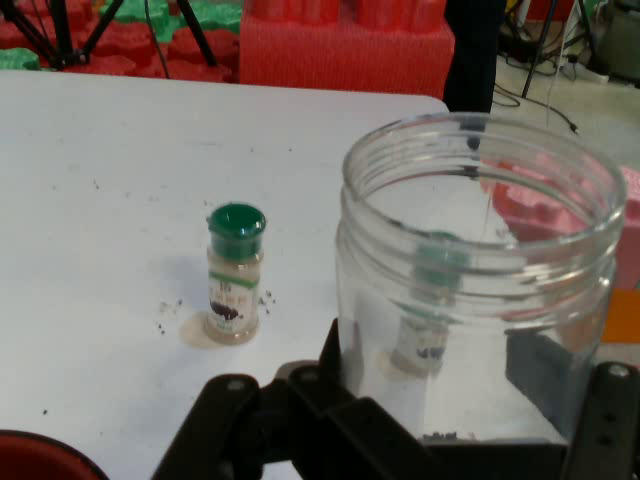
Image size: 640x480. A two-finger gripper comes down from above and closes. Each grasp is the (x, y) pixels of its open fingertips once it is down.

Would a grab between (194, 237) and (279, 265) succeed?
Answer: Yes

